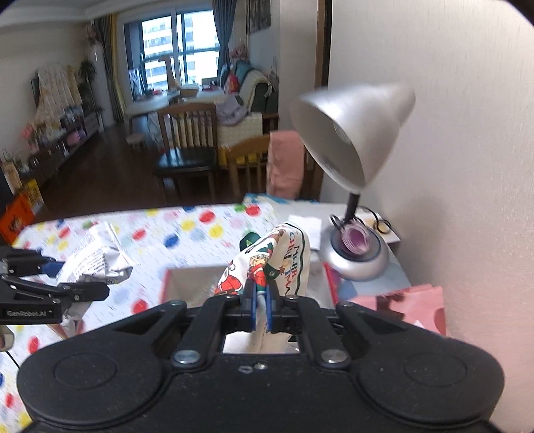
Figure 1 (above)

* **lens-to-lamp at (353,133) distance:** 0.21 m
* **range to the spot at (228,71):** 3.47 m
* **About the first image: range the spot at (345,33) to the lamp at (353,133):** 0.76 m
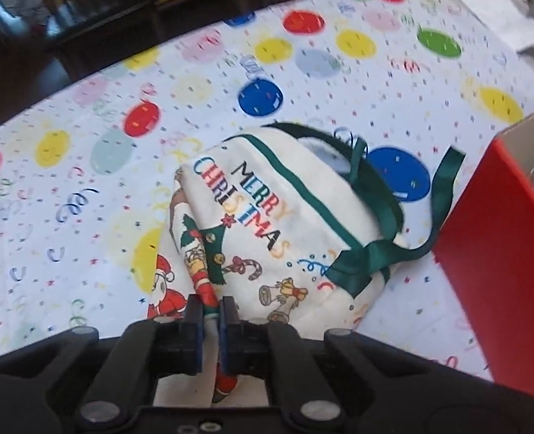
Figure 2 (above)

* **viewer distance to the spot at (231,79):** 0.31 m
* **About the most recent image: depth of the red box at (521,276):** 0.14 m
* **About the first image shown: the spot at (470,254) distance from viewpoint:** 0.35 m
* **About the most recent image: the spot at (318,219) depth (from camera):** 0.19 m
